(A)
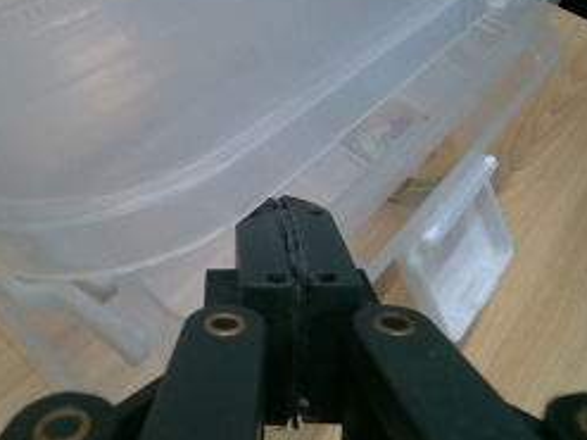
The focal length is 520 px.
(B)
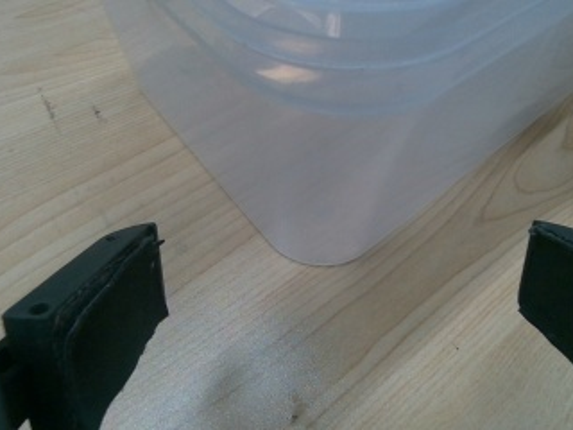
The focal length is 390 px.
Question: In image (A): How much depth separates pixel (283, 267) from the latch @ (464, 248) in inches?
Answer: about 6.3 inches

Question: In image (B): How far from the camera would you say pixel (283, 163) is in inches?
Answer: about 4.0 inches

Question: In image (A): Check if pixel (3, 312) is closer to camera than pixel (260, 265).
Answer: nope

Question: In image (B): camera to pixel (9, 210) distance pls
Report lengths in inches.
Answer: about 7.0 inches

